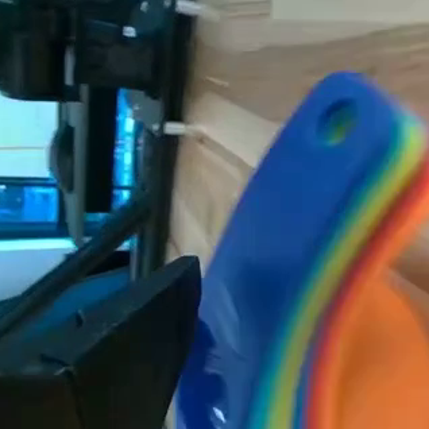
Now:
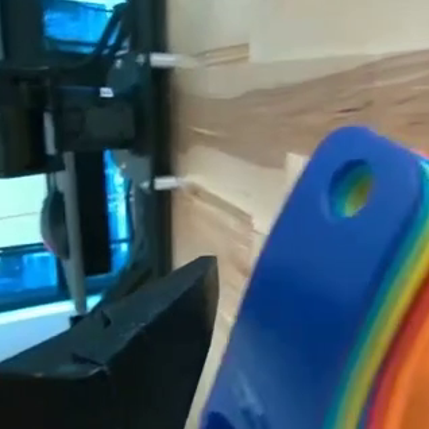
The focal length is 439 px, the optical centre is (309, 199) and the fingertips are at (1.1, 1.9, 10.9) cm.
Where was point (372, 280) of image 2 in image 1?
[336, 207]
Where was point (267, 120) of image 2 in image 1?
[279, 77]
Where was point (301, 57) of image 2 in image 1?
[317, 19]
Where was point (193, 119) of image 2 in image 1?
[209, 69]
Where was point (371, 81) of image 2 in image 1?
[378, 48]
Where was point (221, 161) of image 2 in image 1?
[231, 112]
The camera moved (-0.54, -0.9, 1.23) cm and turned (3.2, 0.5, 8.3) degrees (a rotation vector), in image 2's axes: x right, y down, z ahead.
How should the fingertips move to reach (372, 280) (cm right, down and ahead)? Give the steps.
In image 1: (336, 207)
Lens distortion: small
Corrected for the turn = (336, 207) rotated by (-3.2, -0.5, -8.3) degrees = (335, 228)
Shift in y = 228 - 280 = -52 px
Pixels from centre = 228 - 199 = 29 px
Depth = (focal length × move down - pixels from centre × move ahead) / shift = (439 × (-0.9) - 29 × 1.23) / (-52) = (-395.1 - 35.67) / (-52) = -430.77 / (-52) = 8.3 cm
Right of the camera = (x - centre x) × depth / focal length = (372 - 309) × 8.3 / 439 = 1.2 cm
Down from the camera = (y - centre y) × depth / focal length = (280 - 199) × 8.3 / 439 = 1.5 cm
Offset = (right, down, depth) - fingertips = (1.2, 1.5, 8.3) - (1.1, 1.9, 10.9) = (0.1, -0.4, -2.6) cm
If I closed now, would that point be between the fingertips? maybe
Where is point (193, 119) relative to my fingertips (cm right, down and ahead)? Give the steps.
In image 1: (209, 69)
Lens distortion: small
Corrected for the turn = (209, 69) rotated by (-3.2, -0.5, -8.3) degrees = (191, 111)
Shift in y = 111 - 119 = -8 px, too small to triangulate
Estimated depth ≈ 34.0 cm
Right of the camera = (x - centre x) × depth / focal length = (193 - 309) × 34.0 / 439 = -9.0 cm
Down from the camera = (y - centre y) × depth / focal length = (119 - 199) × 34.0 / 439 = -6.2 cm
Offset = (right, down, depth) - fingertips = (-9.0, -6.2, 34.0) - (1.1, 1.9, 10.9) = (-10.1, -8.1, 23.1) cm
If I closed now, would that point be between the fingertips? no
